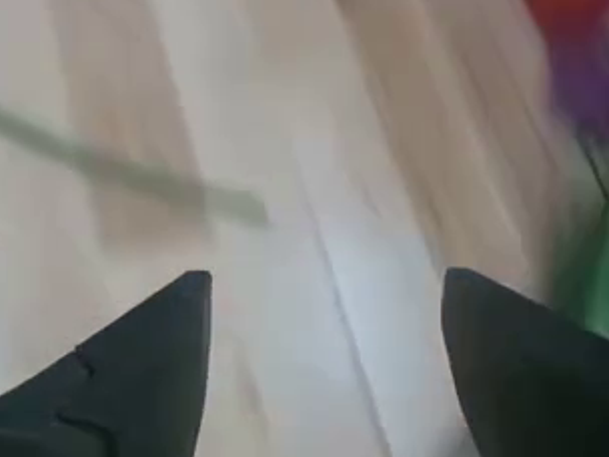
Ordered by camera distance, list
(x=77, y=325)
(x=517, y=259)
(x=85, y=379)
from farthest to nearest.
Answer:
(x=517, y=259)
(x=77, y=325)
(x=85, y=379)

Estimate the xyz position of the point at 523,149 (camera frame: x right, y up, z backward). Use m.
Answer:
(0.104, 0.038, -0.314)

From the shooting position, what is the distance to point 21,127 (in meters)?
0.27

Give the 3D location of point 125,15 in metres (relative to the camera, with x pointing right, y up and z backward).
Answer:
(-0.084, 0.100, -0.293)

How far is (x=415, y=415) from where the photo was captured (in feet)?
0.87

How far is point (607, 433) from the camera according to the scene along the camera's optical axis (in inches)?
2.65

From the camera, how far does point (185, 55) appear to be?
0.960 ft

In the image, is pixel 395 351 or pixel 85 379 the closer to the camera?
pixel 85 379

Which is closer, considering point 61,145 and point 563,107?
point 61,145

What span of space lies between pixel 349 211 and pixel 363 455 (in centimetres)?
9.9

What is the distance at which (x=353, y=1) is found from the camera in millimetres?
321

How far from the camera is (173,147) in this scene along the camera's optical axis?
0.911ft

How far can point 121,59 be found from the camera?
11.22 inches

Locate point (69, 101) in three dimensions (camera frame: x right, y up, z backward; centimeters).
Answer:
(-10.3, 5.5, -27.4)

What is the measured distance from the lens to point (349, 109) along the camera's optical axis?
0.30 meters

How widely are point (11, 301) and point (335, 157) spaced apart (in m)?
0.15

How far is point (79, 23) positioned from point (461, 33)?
0.19 m

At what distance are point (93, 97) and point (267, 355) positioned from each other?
0.438ft

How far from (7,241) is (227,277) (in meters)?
0.09

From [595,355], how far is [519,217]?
0.23 metres

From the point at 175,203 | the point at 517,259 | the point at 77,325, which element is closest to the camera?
the point at 77,325

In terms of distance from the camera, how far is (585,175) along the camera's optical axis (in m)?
0.32
